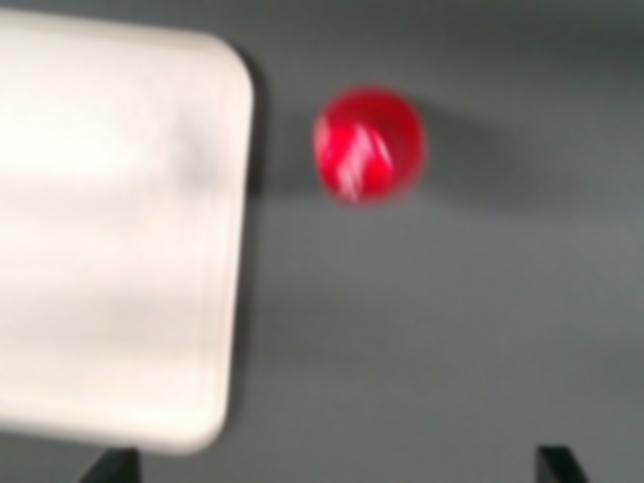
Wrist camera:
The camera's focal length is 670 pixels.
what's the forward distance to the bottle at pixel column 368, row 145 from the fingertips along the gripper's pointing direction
15.9 cm

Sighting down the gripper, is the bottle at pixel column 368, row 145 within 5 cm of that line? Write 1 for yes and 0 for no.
0

